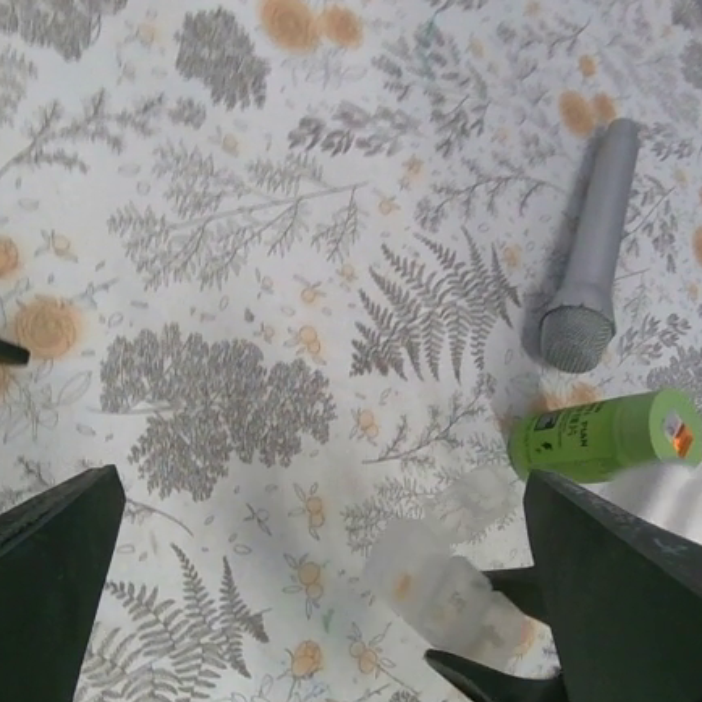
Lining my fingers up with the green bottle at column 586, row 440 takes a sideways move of 15.3 centimetres to the right.
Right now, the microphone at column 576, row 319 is 36.4 centimetres from the gripper tips.
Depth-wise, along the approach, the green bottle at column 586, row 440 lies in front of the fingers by 16.2 centimetres.
